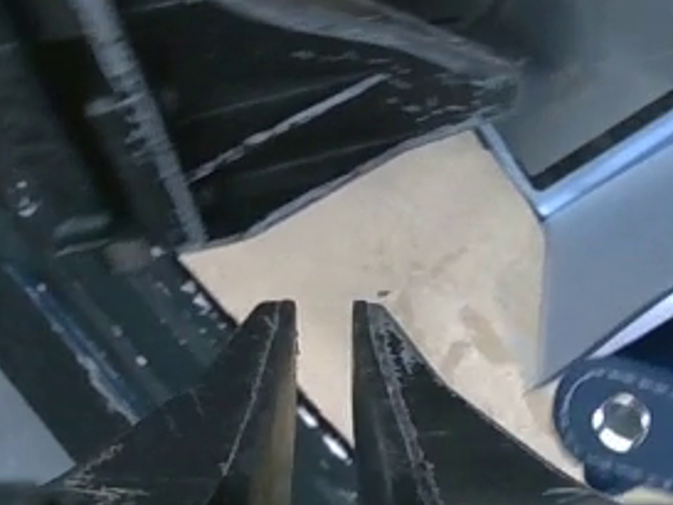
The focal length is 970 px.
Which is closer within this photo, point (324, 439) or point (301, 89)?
point (301, 89)

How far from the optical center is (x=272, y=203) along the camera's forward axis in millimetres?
209

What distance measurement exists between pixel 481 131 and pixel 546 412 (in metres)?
0.081

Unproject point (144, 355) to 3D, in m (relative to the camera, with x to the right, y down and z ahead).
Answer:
(-0.071, 0.038, 0.360)

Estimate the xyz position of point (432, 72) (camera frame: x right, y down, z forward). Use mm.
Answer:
(20, -38, 202)

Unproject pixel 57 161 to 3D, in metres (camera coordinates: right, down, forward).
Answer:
(-0.052, -0.017, 0.179)

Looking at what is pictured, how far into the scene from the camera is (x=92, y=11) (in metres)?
0.156

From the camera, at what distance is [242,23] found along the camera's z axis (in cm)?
17.9

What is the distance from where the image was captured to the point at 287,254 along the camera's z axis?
311 millimetres

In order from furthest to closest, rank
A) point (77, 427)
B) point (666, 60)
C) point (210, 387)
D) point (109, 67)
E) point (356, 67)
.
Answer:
1. point (77, 427)
2. point (666, 60)
3. point (356, 67)
4. point (109, 67)
5. point (210, 387)

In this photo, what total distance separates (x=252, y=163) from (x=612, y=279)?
83 millimetres

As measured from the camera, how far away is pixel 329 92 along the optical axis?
0.650 ft

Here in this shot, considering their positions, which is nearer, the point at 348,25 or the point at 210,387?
the point at 210,387

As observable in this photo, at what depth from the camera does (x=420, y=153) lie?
274 mm

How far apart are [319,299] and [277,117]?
0.389ft

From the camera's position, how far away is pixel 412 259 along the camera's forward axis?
0.285m

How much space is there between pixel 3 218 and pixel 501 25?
0.228m

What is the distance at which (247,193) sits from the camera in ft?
0.681

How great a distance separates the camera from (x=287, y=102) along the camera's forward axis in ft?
0.647

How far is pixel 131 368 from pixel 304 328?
0.084m

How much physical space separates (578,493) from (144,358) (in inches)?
11.66

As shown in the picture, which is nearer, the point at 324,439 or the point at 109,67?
the point at 109,67

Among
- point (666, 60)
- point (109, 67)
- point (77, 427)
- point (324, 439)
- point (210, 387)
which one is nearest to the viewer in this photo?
point (210, 387)
